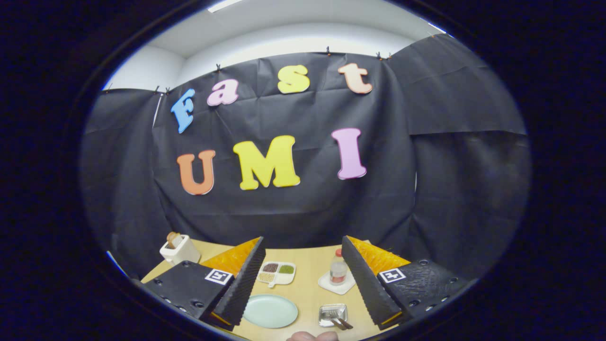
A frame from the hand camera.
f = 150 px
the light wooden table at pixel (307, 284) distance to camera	42 centimeters
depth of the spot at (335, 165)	81 centimeters
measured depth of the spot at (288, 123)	81 centimeters
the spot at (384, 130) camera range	80 centimeters
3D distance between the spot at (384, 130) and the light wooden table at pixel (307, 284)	99 centimeters
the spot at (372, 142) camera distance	82 centimeters
